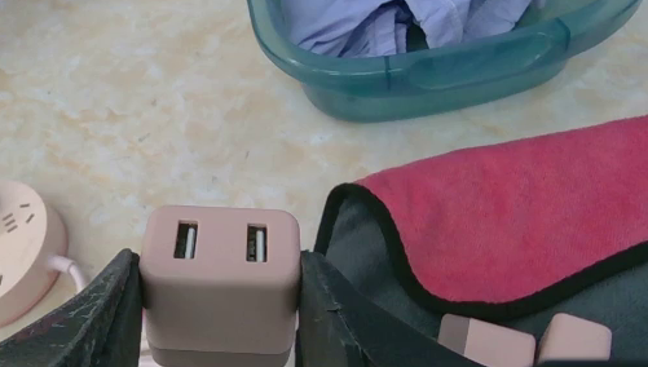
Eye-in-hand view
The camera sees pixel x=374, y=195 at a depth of 34 centimeters.
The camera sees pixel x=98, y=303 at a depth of 10 centimeters.
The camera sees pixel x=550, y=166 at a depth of 36 centimeters.
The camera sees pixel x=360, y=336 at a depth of 9 centimeters.
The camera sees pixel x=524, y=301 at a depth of 33 centimeters.
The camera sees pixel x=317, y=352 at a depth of 12 centimeters.
